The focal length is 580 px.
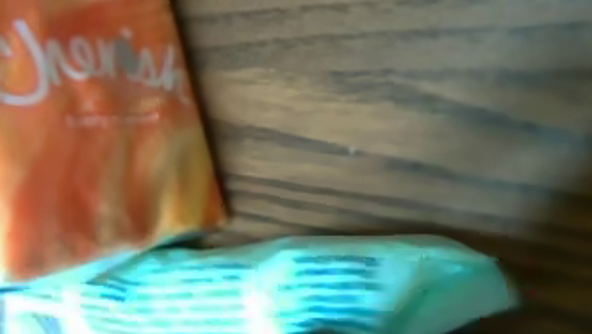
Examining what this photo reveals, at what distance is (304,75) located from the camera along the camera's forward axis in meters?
0.121

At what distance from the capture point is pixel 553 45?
9.5 centimetres

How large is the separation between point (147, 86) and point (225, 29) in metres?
0.023

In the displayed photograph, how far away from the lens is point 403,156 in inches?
4.36

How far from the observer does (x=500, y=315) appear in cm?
10.3

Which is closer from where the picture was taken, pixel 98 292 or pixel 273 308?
pixel 273 308

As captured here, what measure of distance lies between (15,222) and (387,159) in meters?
0.063

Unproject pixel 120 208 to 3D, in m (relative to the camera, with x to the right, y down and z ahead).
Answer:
(-0.030, 0.007, 0.109)

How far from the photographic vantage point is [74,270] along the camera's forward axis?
10.1 centimetres

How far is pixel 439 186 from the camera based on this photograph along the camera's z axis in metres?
0.107

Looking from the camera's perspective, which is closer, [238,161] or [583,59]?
[583,59]

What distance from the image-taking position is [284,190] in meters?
0.125

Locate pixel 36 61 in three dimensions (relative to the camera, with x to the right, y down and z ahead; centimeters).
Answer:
(-4.2, -1.7, 10.2)

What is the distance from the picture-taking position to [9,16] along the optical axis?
3.93 inches

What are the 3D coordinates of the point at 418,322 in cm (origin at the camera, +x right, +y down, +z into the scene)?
(1.9, 2.5, 9.0)

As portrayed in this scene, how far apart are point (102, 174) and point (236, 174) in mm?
31

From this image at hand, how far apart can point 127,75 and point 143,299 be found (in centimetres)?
4.5

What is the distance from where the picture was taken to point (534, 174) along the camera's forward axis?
0.098 metres

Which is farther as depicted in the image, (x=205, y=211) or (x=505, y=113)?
(x=205, y=211)

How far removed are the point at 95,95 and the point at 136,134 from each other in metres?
0.010

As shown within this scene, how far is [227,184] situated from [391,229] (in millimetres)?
40
